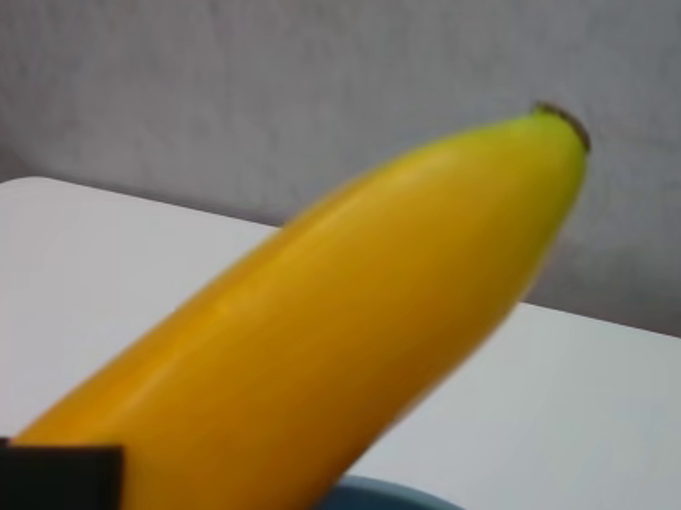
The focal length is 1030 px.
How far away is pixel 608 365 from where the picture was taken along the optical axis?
0.557 m

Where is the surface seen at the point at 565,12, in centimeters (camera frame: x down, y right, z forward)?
(-12.9, 12.0, 55.2)

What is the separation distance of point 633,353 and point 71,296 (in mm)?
358

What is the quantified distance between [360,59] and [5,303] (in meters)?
0.277

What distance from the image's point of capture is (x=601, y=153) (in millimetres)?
584

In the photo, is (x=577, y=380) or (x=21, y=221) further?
(x=21, y=221)

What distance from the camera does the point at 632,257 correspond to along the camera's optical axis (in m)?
0.609

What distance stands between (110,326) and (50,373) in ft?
0.187

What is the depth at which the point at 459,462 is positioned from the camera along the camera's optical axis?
0.492 meters

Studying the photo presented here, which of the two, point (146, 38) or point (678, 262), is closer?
point (678, 262)

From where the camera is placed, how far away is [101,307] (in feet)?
2.197

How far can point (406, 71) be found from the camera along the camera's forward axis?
0.629 m

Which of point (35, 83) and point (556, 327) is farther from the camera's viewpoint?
point (35, 83)

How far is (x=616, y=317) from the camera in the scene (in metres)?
0.636

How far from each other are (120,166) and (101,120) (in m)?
0.039

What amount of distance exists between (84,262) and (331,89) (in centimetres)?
21.3

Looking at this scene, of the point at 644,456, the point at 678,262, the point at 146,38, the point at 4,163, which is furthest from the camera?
the point at 4,163

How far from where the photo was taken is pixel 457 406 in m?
0.535

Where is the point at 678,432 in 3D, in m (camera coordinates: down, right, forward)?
(0.087, 0.165, 0.497)

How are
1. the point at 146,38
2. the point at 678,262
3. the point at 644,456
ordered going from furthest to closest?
the point at 146,38
the point at 678,262
the point at 644,456

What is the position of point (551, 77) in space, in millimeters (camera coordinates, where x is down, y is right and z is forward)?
(-99, 118, 578)

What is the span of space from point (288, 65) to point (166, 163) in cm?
15.3

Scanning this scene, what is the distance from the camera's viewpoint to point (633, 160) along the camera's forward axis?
575mm
